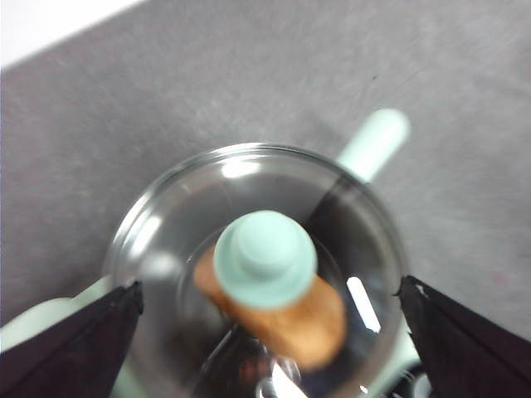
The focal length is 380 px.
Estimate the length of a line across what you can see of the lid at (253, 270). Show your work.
Actual span ~ 15.8 cm
Edge pixels: (107, 270), (404, 270)
Span in the image = 404 - 107 = 297 px
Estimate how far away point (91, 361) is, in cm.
9.5
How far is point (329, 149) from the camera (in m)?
0.412
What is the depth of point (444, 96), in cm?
45.3
